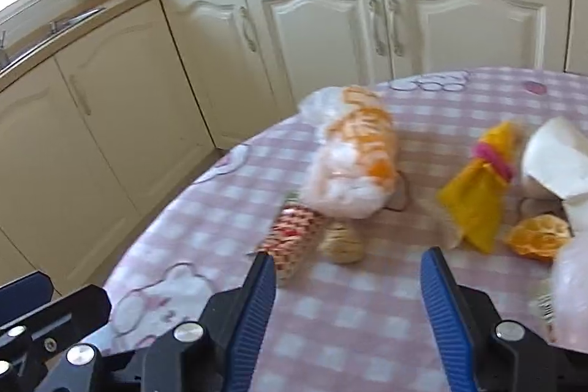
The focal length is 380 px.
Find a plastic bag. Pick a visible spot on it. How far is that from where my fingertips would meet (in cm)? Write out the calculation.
Where the fingertips would meet: pixel (349, 268), depth ≈ 12.9 cm
Plastic bag: pixel (350, 182), depth ≈ 20.7 cm
Forward = object depth - fingertip depth = 20.7 - 12.9 = 7.8 cm
Right of the fingertips ≈ 0.1 cm
Down from the fingertips ≈ -2.7 cm
Straight-line distance = sqrt(forward^2 + right^2 + down^2) = sqrt(7.8^2 + 0.1^2 + (-2.7)^2) = 8.3 cm
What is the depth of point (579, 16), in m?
0.597
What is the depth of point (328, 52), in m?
0.956
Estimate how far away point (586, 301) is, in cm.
12.1
